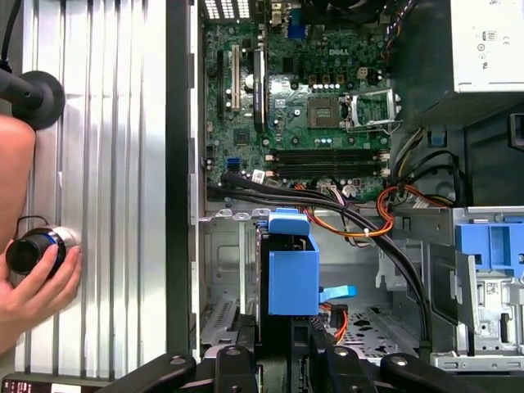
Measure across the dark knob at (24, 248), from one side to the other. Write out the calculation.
Real span ≈ 3.9 cm
Edges: (15, 240), (39, 260)
Span in the image = √((39 − 15)² + (260 − 240)²) = 31 px
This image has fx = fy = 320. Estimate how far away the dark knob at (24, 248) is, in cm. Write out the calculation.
Distance from the camera = focal length × real span / span in the image = 320 × 3.9 / 31 = 40.3 cm
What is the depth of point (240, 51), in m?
0.43
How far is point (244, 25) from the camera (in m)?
0.44
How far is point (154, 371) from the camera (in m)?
0.10
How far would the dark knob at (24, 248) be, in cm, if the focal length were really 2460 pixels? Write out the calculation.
Distance from the camera = focal length × real span / span in the image = 2460 × 3.9 / 31 = 309.5 cm
